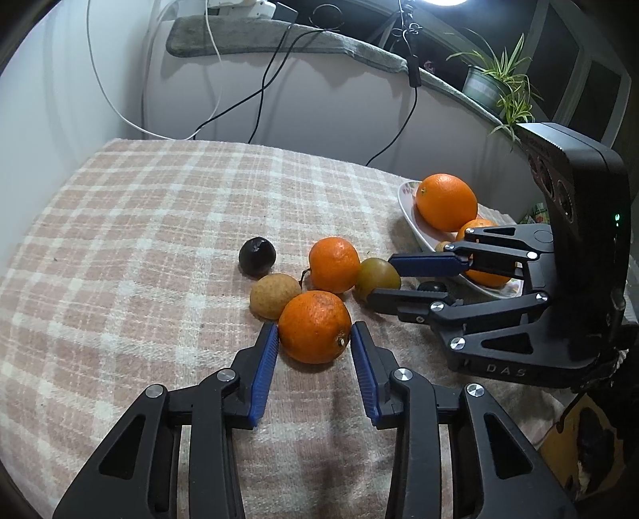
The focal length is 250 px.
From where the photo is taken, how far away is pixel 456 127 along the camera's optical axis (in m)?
0.43

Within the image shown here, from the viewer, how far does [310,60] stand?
31.6 cm

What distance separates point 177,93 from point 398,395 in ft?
1.69

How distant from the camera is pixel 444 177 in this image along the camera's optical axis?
22.2cm

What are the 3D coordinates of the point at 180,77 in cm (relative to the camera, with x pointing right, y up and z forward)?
(-23.9, 33.3, 29.2)

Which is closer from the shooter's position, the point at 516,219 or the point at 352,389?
the point at 352,389

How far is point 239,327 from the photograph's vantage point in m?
0.13

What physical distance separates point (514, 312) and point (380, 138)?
0.47 m

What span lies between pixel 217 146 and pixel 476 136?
22.60 inches

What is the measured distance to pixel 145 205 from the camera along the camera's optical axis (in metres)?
0.17

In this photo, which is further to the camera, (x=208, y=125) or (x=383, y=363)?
(x=208, y=125)

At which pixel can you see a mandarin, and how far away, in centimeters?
(335, 264), 14.7 centimeters

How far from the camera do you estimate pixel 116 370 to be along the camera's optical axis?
0.09m

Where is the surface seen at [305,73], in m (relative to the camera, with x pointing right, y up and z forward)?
(-0.016, 0.336, 0.335)

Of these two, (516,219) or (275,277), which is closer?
(275,277)

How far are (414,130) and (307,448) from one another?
1.823 ft

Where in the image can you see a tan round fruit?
(274,296)

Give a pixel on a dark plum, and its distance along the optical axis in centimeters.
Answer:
(257, 256), 15.1 centimeters

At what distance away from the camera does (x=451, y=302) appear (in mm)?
121

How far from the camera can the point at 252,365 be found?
84mm
